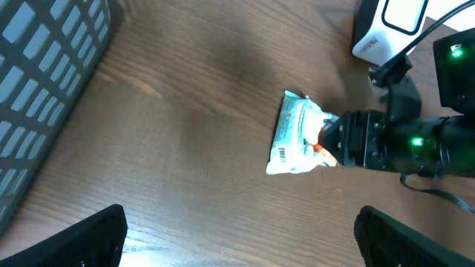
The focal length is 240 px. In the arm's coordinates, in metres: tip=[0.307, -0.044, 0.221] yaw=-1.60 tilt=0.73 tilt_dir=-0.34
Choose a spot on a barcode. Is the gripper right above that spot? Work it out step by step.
Barcode: at (280, 149)
Going straight down, the gripper lands at: (190, 198)
Error right in the image ≈ 0.119 m
Error up in the image ≈ 0.068 m
Image right, in the arm's axes = (cos(yaw), sin(yaw)) = (cos(-1.60), sin(-1.60)) = (-0.029, -1.000)
Image up, in the arm's axes = (-sin(yaw), cos(yaw)) = (1.000, -0.029)
Move = error right × image right + error up × image up = 0.119 × (-0.029, -1.000) + 0.068 × (1.000, -0.029) = (0.065, -0.121) m
New position = tip + move = (0.307, -0.044) + (0.065, -0.121) = (0.372, -0.165) m
Length of the move = √(0.065² + (-0.121)²) = 0.137 m
Lined up (within 0.02 m)? 0.137 ≥ 0.02, so no
